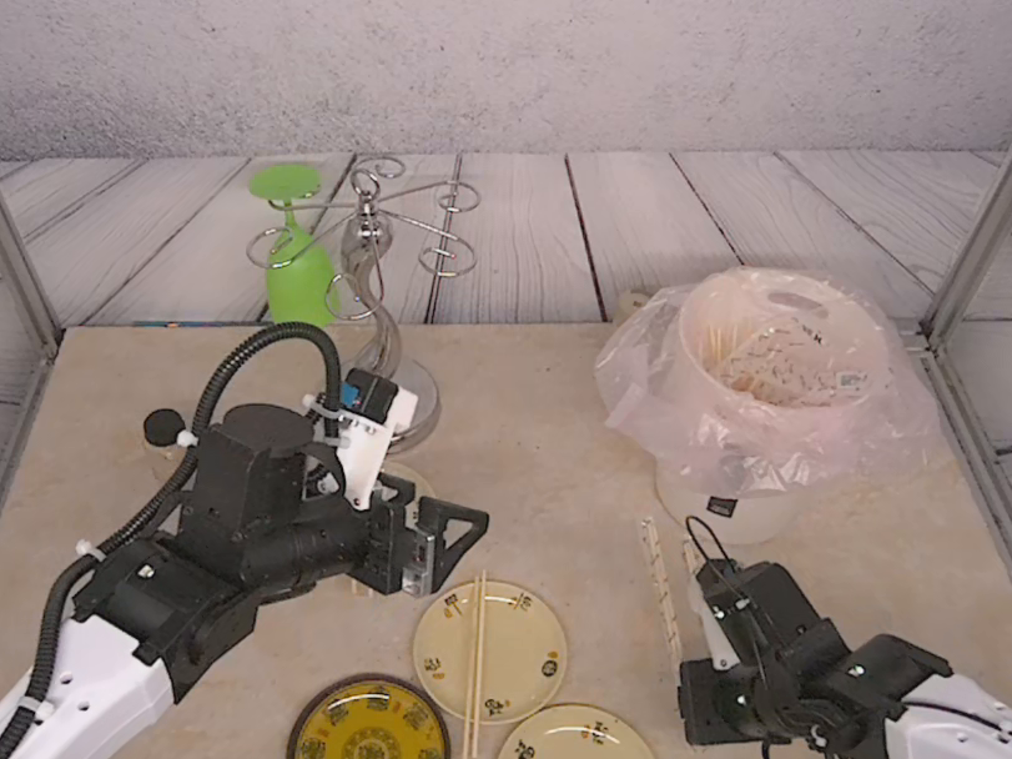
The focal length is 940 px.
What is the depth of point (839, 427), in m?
0.835
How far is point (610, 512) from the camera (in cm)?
105.6
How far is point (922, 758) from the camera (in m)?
0.561
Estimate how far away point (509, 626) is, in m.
0.944
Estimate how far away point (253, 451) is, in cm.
54.7
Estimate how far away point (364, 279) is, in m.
0.991
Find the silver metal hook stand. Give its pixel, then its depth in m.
(374, 192), 0.910 m
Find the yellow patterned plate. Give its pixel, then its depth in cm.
(371, 757), 87.4 cm
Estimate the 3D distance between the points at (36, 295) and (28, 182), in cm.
16.6
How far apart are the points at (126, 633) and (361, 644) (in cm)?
46.8
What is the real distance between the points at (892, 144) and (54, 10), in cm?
91.9
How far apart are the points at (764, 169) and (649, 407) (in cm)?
39.1
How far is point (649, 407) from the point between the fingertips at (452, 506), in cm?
25.5
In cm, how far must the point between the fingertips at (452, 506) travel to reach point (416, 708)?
26.9
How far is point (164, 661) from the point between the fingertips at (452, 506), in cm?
28.3
